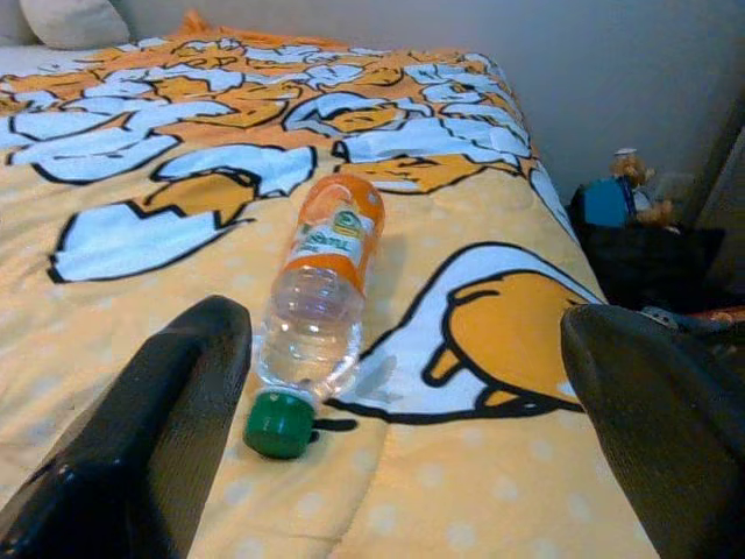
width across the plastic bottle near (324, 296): 2.1 inches
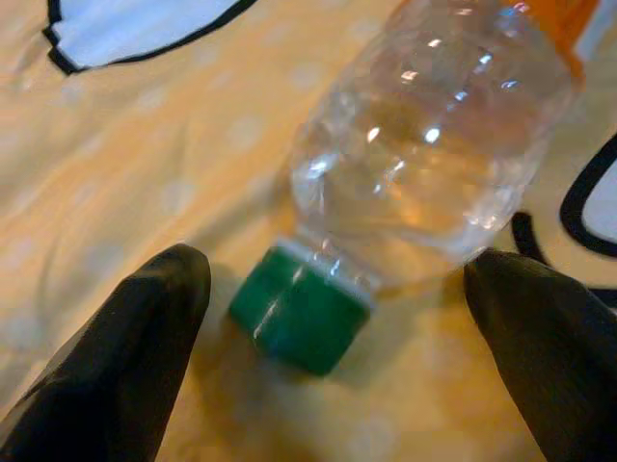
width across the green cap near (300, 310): 1.1 inches
